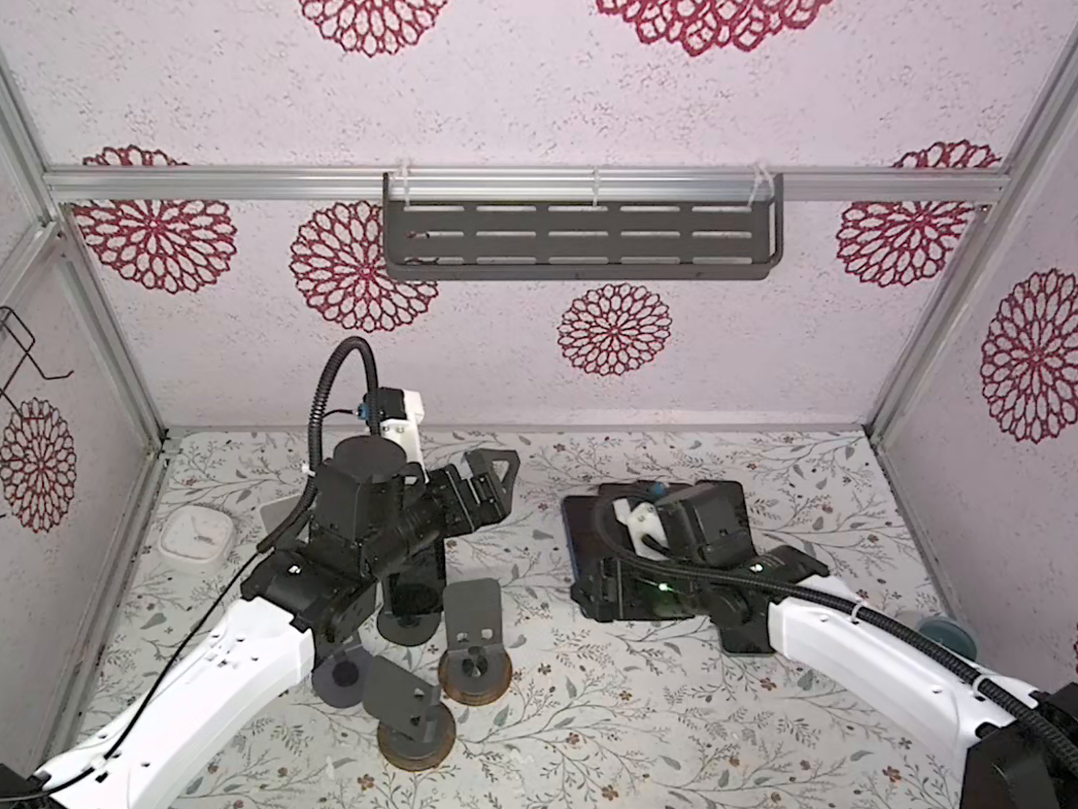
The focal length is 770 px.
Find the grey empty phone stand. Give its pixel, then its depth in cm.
(339, 683), 95.6 cm
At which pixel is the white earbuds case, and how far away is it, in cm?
(196, 531), 106.7 cm
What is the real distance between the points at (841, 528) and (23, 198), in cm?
117.3
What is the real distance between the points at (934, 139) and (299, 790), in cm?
108.1
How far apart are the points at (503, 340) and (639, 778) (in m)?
0.646
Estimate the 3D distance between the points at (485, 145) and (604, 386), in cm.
43.4
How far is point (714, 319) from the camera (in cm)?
114.0
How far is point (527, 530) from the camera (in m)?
1.120
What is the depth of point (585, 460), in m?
1.209
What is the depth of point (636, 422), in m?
1.280
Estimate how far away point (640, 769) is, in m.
0.893
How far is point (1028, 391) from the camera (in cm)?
96.1
